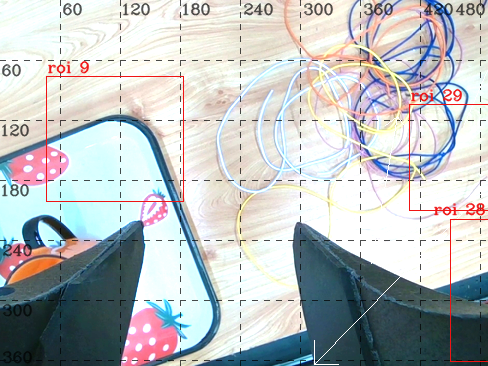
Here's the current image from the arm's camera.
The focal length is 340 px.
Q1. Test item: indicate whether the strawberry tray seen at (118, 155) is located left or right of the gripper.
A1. The strawberry tray seen at (118, 155)? left.

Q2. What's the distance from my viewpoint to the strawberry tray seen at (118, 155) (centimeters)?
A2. 36.3 cm.

